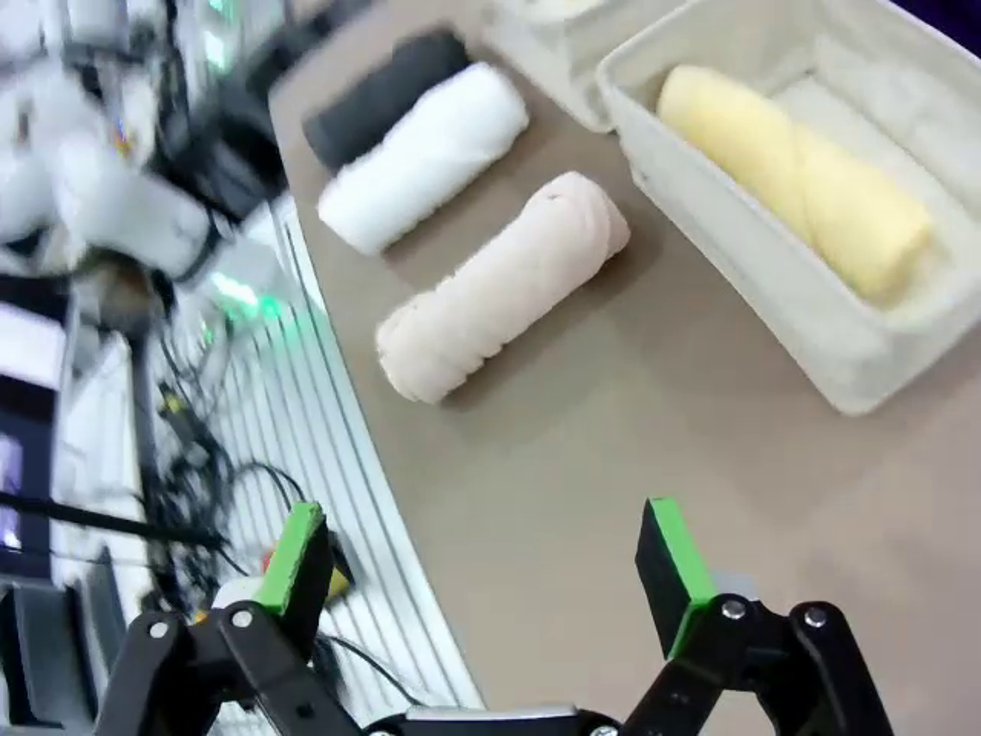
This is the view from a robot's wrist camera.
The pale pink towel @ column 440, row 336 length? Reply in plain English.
Around 212mm long.

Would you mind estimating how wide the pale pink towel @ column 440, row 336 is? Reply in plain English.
Best guess: 66mm.

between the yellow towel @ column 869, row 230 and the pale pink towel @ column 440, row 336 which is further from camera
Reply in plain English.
The pale pink towel.

